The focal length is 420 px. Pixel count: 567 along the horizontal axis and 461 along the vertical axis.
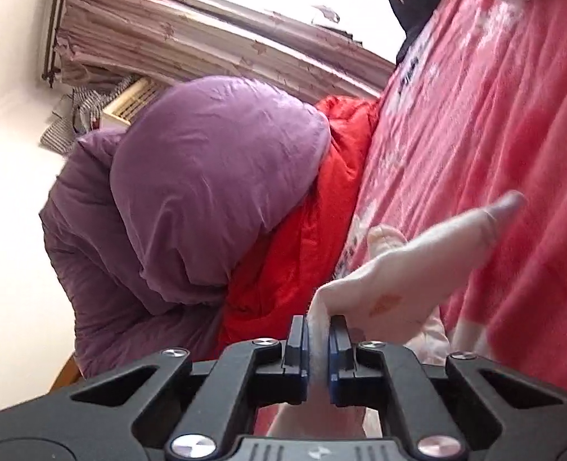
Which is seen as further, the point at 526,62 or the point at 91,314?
the point at 91,314

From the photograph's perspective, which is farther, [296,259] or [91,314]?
[91,314]

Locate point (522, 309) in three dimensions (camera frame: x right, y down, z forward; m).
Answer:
(0.110, 0.037, 0.169)

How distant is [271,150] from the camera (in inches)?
27.78

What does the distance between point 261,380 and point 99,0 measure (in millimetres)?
2592

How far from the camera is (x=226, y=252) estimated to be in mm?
676

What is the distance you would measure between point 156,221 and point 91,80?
2.149 m

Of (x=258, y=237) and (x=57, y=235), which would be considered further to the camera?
(x=57, y=235)

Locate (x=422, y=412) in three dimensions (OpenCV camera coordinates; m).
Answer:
(0.023, 0.031, 0.064)

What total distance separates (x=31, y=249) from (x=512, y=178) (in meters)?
1.982

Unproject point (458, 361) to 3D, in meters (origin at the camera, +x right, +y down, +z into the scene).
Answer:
(0.037, 0.029, 0.082)

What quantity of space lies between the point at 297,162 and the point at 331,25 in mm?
2462

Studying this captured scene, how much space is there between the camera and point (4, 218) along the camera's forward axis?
68.49 inches

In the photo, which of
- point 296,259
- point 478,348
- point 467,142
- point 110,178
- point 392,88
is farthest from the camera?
point 392,88

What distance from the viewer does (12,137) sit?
208.3 centimetres

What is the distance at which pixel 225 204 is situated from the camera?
0.655 meters

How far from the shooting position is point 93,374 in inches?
34.08

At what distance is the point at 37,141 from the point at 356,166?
85.13 inches

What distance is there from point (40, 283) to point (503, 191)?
185.4cm

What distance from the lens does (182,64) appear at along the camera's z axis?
2168mm

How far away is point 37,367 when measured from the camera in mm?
1366

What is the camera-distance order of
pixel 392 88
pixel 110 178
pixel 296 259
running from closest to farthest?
pixel 296 259 → pixel 110 178 → pixel 392 88

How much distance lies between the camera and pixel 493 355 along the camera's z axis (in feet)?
0.585
